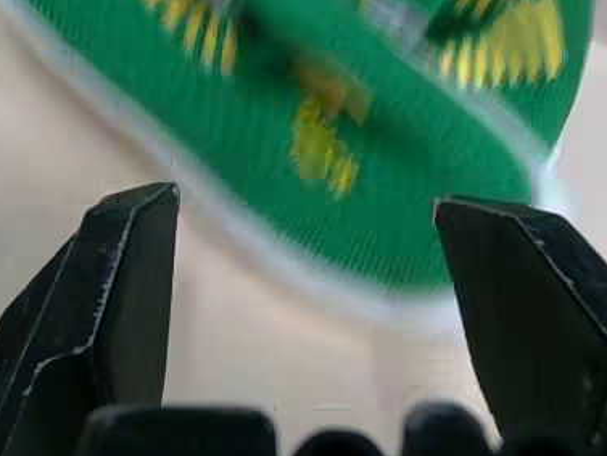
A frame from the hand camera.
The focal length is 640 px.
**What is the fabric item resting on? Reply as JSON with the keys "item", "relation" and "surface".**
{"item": "fabric item", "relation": "on", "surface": "pale beige surface"}

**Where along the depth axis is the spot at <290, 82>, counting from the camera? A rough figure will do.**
16 cm.

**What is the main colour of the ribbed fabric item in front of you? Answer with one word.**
Green

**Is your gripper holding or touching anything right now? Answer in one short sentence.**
The gripper's jaws are open and don't appear to be holding anything.

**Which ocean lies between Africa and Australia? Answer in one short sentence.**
The Indian Ocean lies between Africa and Australia.

